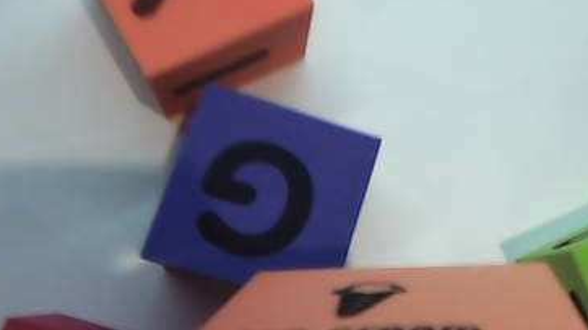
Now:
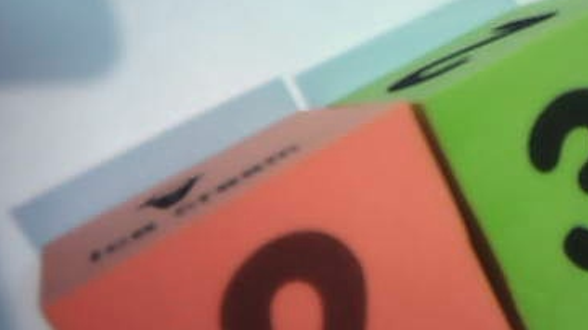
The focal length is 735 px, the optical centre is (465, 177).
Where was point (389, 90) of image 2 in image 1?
[553, 248]
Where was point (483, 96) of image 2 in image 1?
out of view
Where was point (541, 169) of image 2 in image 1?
out of view
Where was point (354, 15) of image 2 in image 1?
[533, 211]
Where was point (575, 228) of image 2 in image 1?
out of view
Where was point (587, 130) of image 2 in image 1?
out of view
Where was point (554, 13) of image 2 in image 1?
out of view
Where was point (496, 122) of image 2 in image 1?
out of view
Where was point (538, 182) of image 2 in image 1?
out of view
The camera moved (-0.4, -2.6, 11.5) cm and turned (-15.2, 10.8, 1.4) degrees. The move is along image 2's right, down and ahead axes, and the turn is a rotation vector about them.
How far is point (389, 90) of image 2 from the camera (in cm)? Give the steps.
Same point in image 1: (553, 248)
Lens distortion: small
With the camera's turn undone = (553, 248) rotated by (15.2, -10.8, -1.4) degrees = (413, 51)
Shift in y = 51 - 90 = -39 px
Pixels from centre = 51 - 177 = -126 px
Depth = (focal length × move down - pixels from centre × move ahead) / shift = (735 × (-2.6) - (-126) × 11.5) / (-39) = (-1911 - (-1449)) / (-39) = -462 / (-39) = 11.8 cm
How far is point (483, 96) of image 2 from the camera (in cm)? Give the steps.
Same point in image 1: out of view, so can't triangulate
Depth by eye ≈ 10.4 cm
